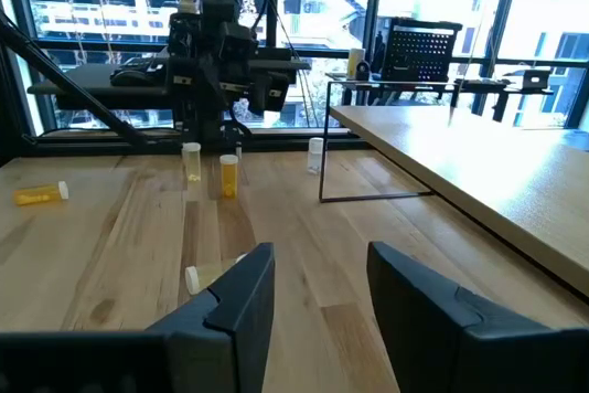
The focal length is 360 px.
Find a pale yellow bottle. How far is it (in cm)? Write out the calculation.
Position in the image: (227, 160)
Opposite edges: (229, 155), (229, 198)
Span in the image = 198 - 155 = 43 px
Actual span: about 6.8 cm
Depth = focal length * actual span / span in the image = 360 * 6.8 / 43 = 56.9 cm
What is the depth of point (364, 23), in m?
3.437
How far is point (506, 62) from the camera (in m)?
3.867
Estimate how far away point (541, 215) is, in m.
0.215
